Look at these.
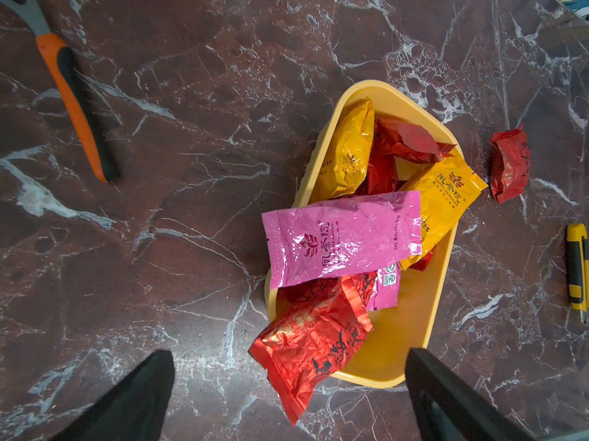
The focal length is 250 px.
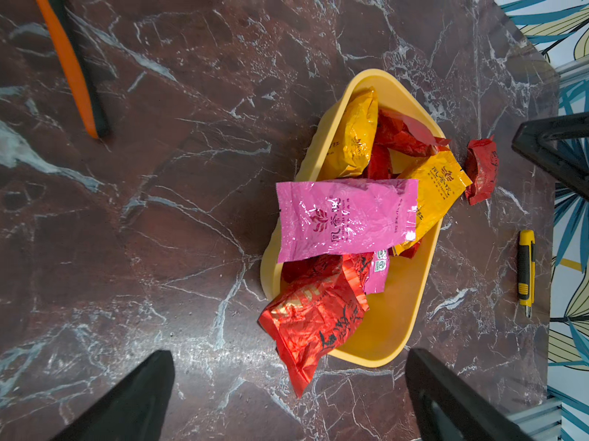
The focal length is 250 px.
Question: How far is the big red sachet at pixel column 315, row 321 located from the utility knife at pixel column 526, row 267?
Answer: Best guess: 53.1 cm.

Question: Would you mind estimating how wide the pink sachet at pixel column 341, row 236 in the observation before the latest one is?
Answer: Close to 5.3 cm.

